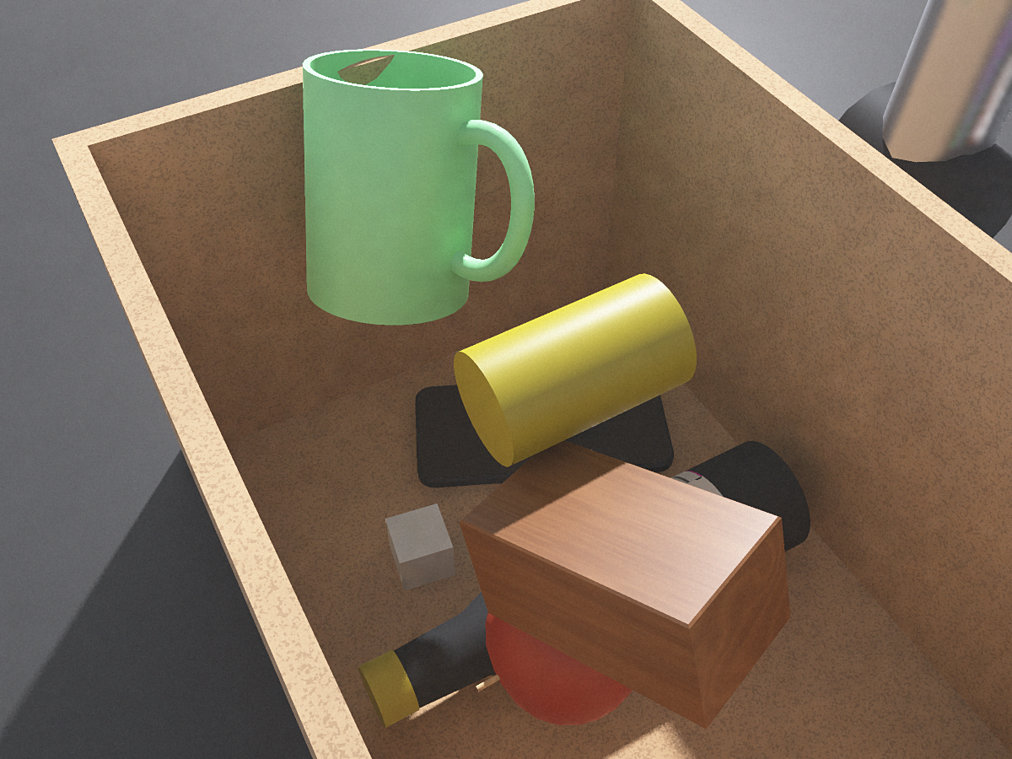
depth from camera for the cylinder at (575,368)
(in m)
0.371 m
Which one is more in the foreground, the cube at (421,546) or the block at (632,574)?
the block
What depth does the camera see point (374,70) at (m)?
0.469 m
Depth order question: does point (858,539) come after the mug at (401,187) going away from the camera?
yes
Estimate how far from the lens point (123,262) is. (in m)
0.377 m
Roughly how far is the block at (632,574) from the mug at (401,187) in the actual scene (m)?
0.193 m
